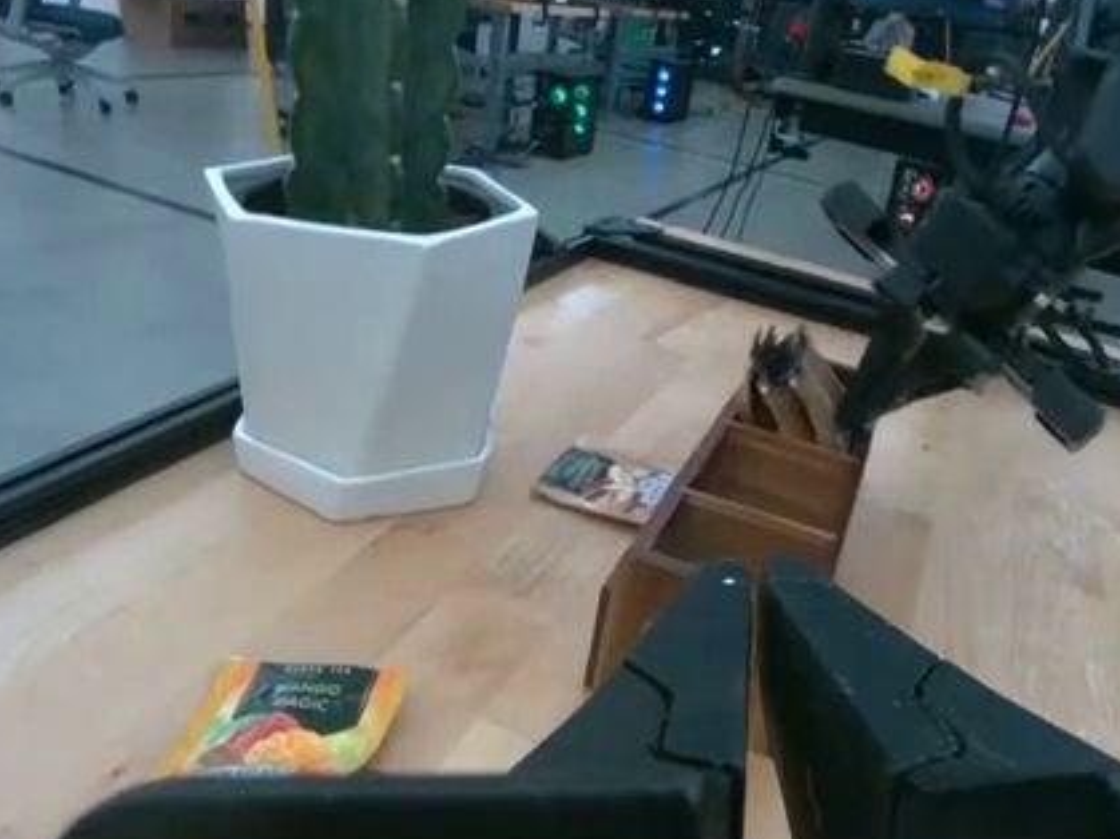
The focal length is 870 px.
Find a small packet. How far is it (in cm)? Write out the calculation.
Position in the image: (292, 717)
Edge pixels: (192, 717), (393, 714)
Apparent size = √((393 − 192)² + (717 − 714)²) = 201 px
Real size ≈ 6.7 cm
Distance = focal length × real size ÷ apparent size = 870 × 6.7 ÷ 201 = 29.0 cm
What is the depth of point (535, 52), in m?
3.78
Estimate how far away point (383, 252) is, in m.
0.33
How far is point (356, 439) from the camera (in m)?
0.37
